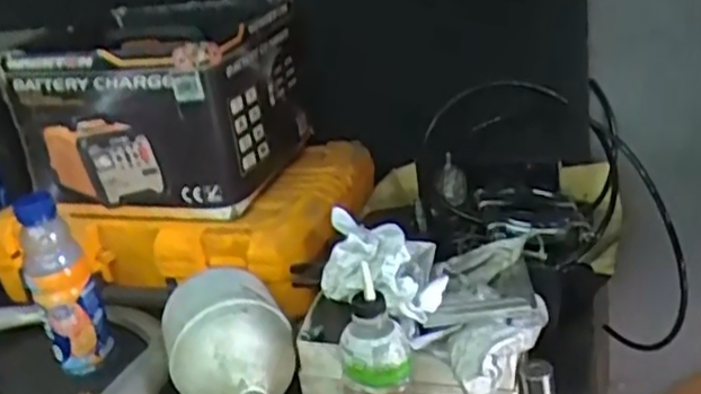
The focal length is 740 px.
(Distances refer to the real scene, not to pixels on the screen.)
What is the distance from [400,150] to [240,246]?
0.872ft

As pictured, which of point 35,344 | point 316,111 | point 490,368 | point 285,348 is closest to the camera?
point 490,368

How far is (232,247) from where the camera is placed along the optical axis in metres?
0.81

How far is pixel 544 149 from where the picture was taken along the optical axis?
0.95 metres

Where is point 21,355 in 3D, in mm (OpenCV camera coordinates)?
(-380, 183, 862)

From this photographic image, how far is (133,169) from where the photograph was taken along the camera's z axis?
0.83 metres

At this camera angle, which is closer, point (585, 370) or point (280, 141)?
point (585, 370)

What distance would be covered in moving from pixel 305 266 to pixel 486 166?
317mm

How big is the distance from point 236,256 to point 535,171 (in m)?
0.43

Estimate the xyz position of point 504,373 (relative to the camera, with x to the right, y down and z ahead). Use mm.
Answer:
(133, 152, 644)

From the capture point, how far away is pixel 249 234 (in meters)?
0.81

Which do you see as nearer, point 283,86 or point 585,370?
point 585,370

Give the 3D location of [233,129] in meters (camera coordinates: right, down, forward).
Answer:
(-0.128, -0.074, 0.814)

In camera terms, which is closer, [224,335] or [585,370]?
[224,335]

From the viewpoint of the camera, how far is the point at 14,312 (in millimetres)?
875

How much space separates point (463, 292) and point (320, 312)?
0.14 m

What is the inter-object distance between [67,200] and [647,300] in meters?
0.72

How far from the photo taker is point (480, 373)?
0.63 metres

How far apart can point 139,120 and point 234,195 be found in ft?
0.44

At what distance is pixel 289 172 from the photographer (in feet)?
3.00

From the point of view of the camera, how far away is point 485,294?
703 mm

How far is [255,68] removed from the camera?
83.7cm

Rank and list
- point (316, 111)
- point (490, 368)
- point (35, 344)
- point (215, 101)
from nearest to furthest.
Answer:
point (490, 368) < point (215, 101) < point (35, 344) < point (316, 111)
